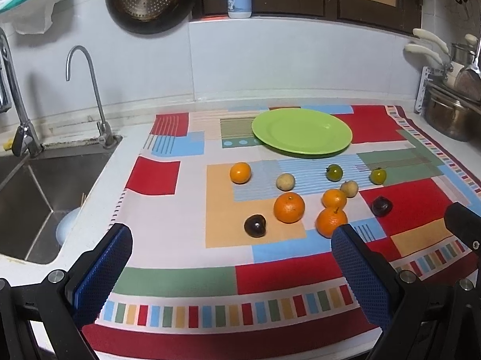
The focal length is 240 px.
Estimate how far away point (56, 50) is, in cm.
48.6
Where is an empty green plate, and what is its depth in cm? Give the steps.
Pixel: (302, 131)
Edges: (251, 123), (352, 140)
Apparent size = √((352 - 251)² + (140 - 123)²) = 102 px
Physical size ≈ 22.0 cm
Depth = focal length × physical size / apparent size = 240 × 22.0 / 102 = 51.8 cm
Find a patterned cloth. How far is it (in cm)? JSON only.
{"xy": [172, 256], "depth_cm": 26.6}
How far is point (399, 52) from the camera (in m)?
0.552
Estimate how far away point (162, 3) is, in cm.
43.6
